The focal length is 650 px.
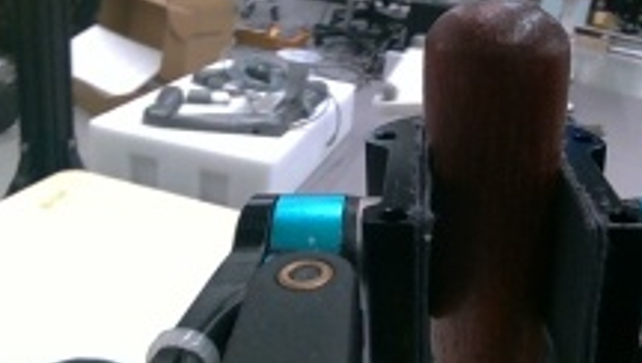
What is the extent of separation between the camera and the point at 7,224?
2.162 ft

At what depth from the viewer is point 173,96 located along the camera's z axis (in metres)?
2.248

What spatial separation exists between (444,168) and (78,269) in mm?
563

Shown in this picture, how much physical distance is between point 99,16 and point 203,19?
0.425 meters

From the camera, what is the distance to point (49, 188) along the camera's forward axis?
76.5 centimetres

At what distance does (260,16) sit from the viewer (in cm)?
405.6

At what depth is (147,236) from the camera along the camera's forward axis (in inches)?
25.90

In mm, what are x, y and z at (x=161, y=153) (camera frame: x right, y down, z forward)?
(-460, -87, 1993)

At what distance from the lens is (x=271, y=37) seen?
359.2cm

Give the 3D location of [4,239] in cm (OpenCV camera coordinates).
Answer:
(-28.1, 5.1, 63.2)

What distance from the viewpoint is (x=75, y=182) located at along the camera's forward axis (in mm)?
786

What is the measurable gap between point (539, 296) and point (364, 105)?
2.546 meters

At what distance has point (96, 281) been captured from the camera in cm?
58.6

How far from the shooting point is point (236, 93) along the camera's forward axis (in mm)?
2305

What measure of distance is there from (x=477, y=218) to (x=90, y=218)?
0.643 m

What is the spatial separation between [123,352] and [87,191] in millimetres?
306

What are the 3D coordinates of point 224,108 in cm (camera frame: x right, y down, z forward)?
(-30.8, -24.1, 217.7)
